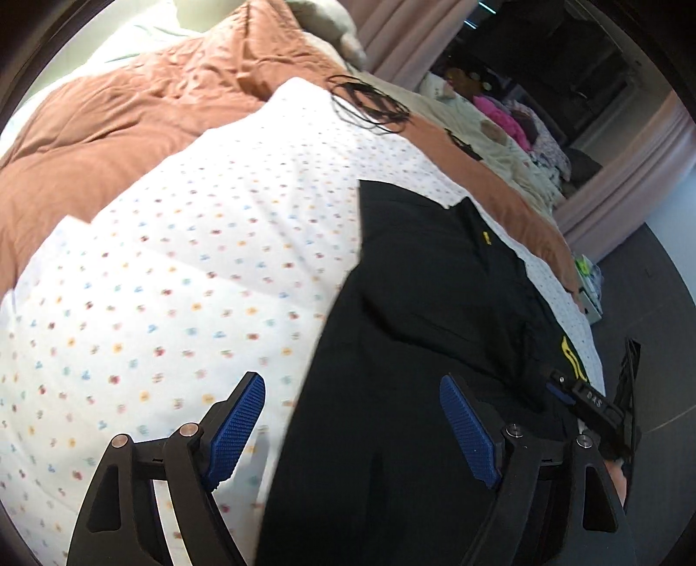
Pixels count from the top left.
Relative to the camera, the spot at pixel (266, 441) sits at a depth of 6.9 inches.
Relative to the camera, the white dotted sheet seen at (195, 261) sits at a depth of 8.9 inches.
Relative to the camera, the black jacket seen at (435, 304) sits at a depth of 12.8 inches.
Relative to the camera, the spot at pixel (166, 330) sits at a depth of 7.0 inches.
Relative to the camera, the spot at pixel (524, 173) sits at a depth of 36.4 inches.
